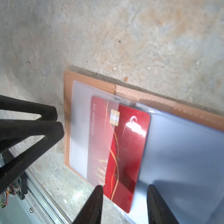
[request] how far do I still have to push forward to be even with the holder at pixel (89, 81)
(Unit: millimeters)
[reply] 52 millimeters.
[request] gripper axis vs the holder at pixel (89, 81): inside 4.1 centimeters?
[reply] No.
